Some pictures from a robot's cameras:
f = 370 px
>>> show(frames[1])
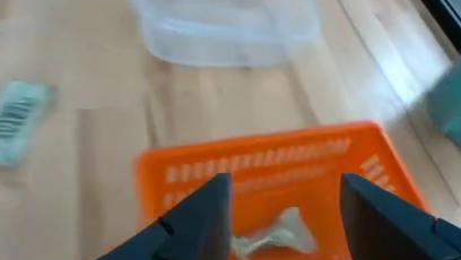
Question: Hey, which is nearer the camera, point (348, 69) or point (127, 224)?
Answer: point (127, 224)

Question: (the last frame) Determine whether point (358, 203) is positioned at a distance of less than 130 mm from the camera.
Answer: Yes.

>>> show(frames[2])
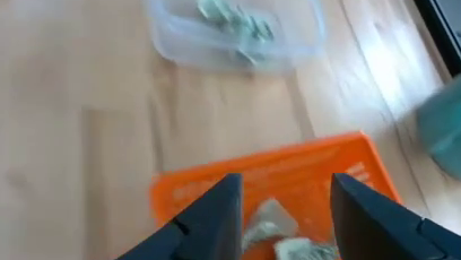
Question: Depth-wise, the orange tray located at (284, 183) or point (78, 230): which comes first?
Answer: point (78, 230)

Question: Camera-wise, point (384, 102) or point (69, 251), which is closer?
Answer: point (69, 251)

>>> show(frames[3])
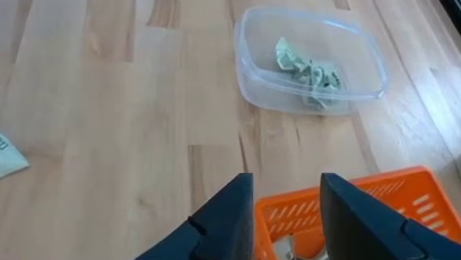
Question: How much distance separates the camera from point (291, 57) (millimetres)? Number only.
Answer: 372

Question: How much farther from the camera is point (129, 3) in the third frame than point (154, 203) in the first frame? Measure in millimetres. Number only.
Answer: 198

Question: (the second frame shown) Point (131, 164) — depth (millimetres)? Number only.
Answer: 240

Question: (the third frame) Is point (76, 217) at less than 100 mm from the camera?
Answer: No.

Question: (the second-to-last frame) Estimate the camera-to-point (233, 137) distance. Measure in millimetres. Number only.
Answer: 276

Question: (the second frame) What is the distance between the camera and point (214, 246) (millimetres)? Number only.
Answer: 65

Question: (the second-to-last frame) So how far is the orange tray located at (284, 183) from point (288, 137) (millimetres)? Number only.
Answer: 50

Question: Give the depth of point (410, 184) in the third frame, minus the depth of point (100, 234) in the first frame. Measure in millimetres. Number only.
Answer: 69

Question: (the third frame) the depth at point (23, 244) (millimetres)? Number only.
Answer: 230

